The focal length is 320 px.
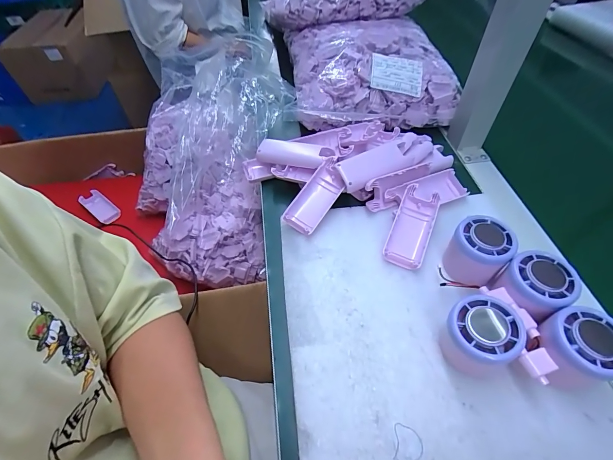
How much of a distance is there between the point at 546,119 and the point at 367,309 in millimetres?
580

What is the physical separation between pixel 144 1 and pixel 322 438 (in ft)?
3.196

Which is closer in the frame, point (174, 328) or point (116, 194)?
point (174, 328)

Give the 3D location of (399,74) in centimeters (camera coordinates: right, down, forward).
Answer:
(13.8, -23.0, 47.1)

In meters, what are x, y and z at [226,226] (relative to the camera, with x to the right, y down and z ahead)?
(-0.130, -0.006, 0.515)

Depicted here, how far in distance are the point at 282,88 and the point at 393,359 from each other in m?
0.421

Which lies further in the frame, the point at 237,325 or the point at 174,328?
the point at 237,325

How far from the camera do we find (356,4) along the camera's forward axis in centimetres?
54.7

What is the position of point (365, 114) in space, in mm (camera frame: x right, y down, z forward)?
(88, -172, 473)

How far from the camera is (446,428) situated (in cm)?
26.1

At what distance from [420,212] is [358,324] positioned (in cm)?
15.7

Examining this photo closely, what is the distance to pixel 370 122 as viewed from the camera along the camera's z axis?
1.524 feet

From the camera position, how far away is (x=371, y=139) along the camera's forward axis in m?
0.445

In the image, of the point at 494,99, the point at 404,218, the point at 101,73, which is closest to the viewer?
the point at 404,218

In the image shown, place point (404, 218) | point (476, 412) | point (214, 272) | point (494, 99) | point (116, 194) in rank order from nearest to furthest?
point (476, 412), point (404, 218), point (494, 99), point (214, 272), point (116, 194)

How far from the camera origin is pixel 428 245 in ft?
1.168

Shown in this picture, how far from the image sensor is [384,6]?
558 millimetres

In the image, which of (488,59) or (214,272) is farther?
(214,272)

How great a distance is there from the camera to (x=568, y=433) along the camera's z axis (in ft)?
0.843

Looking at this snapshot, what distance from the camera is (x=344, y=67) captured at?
1.529ft

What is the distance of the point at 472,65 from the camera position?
1.381 ft

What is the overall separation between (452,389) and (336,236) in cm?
19.4

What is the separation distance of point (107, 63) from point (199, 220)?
4.316 ft
